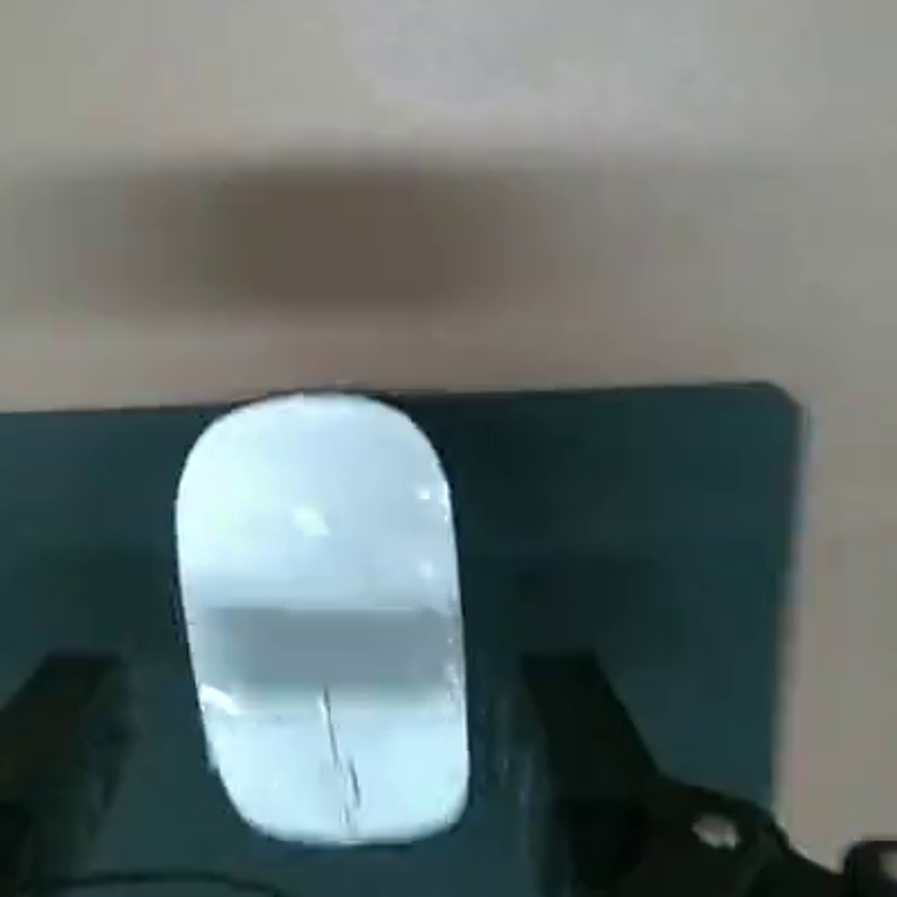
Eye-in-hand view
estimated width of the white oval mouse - 5.7 centimeters.
